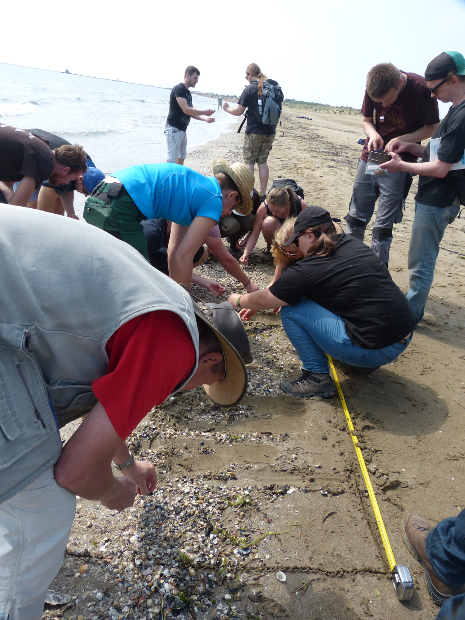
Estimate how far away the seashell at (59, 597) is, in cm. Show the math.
Opposite edges: (46, 594), (69, 602)
True size: about 10.1 cm
Size in the image = sqrt((69 - 46)^2 + (602 - 594)^2) = 24 px
Focal length: about 410 px
Distance = focal length * true size / size in the image = 410 * 10.1 / 24 = 172.5 cm
